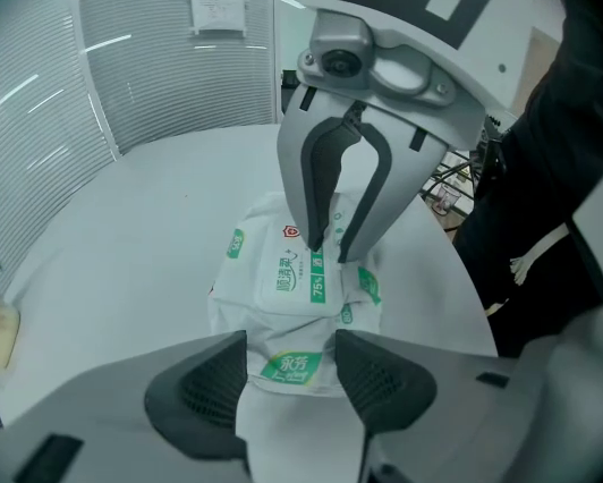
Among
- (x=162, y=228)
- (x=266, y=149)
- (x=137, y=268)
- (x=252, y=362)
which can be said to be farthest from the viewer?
(x=266, y=149)

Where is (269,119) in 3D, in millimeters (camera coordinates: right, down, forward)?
(-247, -960, 1172)

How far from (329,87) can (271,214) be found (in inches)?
4.93

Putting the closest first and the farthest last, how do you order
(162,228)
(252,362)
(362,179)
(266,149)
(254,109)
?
(252,362)
(162,228)
(362,179)
(266,149)
(254,109)

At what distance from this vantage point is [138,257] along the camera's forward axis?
182 mm

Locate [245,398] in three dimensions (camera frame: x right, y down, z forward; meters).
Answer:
(-0.044, 0.125, 0.103)

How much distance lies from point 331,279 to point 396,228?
16.1 cm

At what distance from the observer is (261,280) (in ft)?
0.43

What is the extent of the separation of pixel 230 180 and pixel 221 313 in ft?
0.87

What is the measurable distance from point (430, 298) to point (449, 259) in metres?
0.09

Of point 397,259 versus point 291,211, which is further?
point 397,259

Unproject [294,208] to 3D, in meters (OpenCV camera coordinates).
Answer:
(-0.006, -0.028, 0.139)

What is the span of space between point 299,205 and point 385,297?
0.426 ft

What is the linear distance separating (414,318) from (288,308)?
0.13 m

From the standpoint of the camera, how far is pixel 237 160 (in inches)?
14.72

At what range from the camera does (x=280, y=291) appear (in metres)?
0.13

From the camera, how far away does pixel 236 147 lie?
432 millimetres

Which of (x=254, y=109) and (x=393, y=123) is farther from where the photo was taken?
(x=254, y=109)

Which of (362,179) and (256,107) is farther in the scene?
(256,107)

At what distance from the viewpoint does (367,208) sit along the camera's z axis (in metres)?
0.11

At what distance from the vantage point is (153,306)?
0.14m

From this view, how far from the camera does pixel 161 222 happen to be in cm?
22.9

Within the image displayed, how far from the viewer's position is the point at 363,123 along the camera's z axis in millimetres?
101
